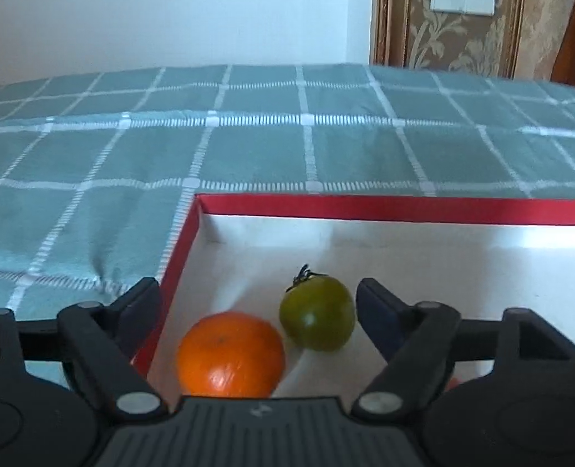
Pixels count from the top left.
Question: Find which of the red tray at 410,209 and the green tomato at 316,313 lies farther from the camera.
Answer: The red tray.

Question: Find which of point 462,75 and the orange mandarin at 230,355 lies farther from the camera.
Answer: Point 462,75.

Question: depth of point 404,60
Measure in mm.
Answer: Roughly 732 mm.

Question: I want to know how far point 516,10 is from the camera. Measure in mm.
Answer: Roughly 738 mm.

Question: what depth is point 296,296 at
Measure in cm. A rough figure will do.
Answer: Roughly 18 cm.

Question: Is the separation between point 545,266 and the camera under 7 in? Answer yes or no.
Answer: No.

